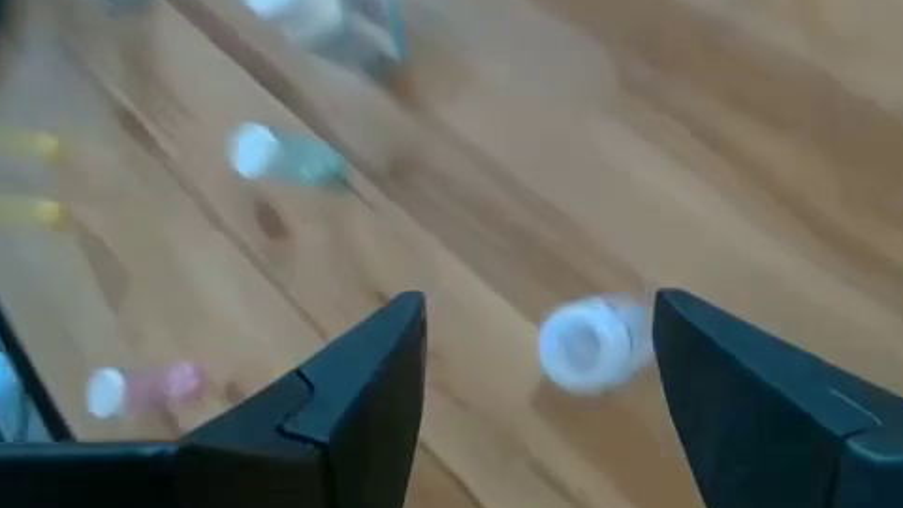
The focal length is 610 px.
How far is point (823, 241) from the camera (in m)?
0.250
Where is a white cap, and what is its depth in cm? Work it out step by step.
Pixel: (106, 386)
Edge pixels: (107, 367), (107, 416)
Apparent size = 416 - 367 = 49 px
Real size ≈ 2.8 cm
Distance = focal length · real size / apparent size = 610 · 2.8 / 49 = 34.9 cm
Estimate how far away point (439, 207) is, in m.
0.333
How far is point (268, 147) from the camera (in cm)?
31.4
